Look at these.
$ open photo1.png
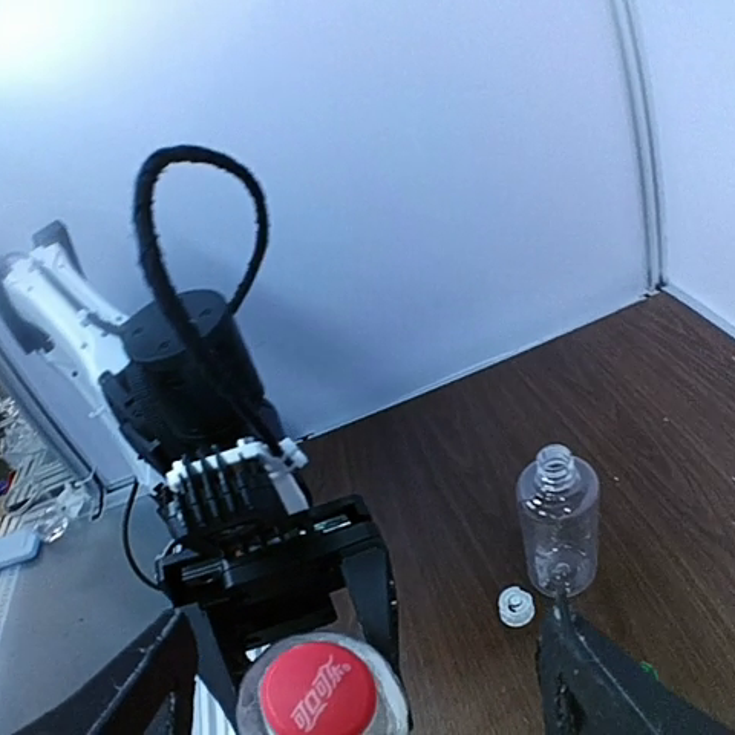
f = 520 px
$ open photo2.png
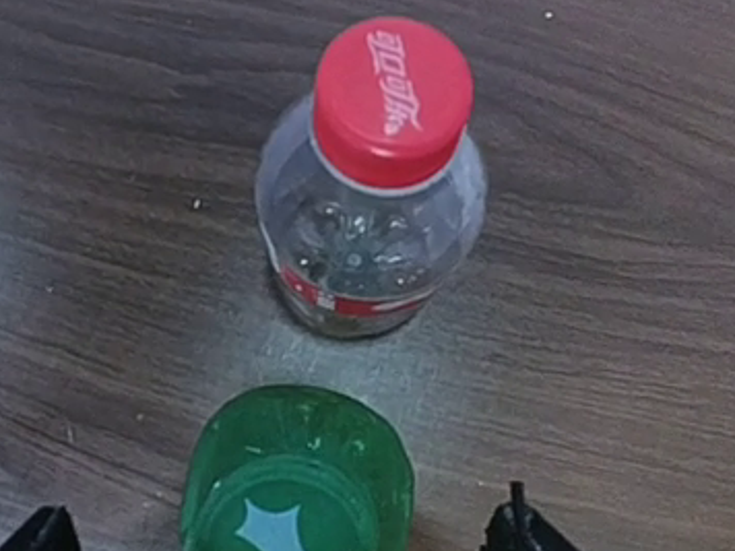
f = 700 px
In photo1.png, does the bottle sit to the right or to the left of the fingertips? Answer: Right.
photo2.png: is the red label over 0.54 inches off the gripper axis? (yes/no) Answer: Yes.
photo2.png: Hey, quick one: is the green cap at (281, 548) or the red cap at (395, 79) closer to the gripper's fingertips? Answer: The green cap.
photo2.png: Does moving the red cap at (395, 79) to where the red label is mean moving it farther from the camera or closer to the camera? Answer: Farther.
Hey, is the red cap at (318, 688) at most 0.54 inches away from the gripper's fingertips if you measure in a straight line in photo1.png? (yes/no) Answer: No.
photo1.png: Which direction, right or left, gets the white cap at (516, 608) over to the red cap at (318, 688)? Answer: Left.
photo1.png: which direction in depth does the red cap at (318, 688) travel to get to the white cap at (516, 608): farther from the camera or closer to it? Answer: Farther.
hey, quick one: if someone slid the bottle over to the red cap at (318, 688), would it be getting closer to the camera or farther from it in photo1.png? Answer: Closer.
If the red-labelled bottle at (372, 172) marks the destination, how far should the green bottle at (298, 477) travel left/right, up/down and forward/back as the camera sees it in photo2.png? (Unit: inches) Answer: Right 0.6 inches / up 1.9 inches / forward 1.0 inches.
